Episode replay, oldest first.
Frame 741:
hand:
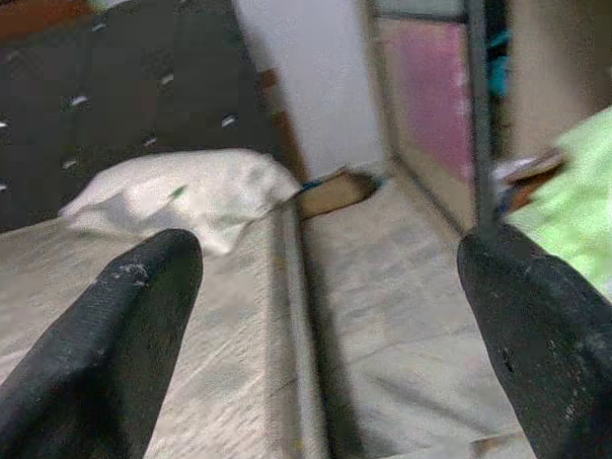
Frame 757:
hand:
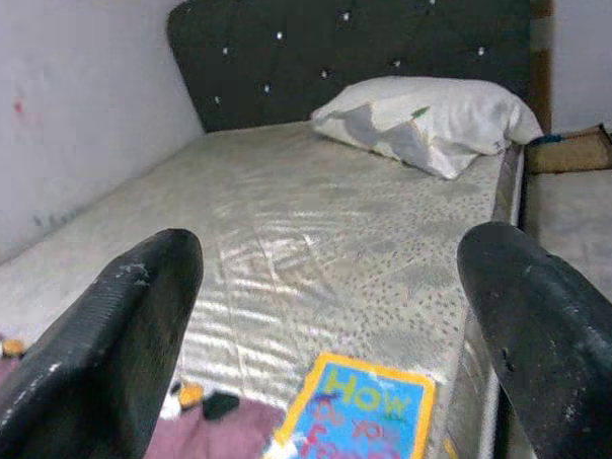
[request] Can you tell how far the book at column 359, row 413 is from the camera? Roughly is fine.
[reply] 45 centimeters
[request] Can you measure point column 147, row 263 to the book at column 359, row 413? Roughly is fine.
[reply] 43 centimeters
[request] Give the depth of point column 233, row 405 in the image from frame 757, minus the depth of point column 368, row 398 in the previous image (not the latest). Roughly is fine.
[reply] -41 centimeters
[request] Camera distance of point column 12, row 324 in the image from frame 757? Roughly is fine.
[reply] 83 centimeters
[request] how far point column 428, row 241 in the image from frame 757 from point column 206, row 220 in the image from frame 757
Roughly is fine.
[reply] 56 centimeters
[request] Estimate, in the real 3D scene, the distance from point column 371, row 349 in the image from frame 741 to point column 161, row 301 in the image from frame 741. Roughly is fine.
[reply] 102 centimeters
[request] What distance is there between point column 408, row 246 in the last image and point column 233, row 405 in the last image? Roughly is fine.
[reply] 40 centimeters
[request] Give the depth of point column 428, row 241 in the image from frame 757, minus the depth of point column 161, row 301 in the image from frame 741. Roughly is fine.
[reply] 66 centimeters
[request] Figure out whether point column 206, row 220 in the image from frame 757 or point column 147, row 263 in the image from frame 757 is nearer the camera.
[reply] point column 147, row 263 in the image from frame 757
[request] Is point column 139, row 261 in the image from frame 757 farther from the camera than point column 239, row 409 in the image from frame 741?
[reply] no
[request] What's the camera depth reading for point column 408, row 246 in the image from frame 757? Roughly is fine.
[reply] 74 centimeters
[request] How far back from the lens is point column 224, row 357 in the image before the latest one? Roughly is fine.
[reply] 66 centimeters
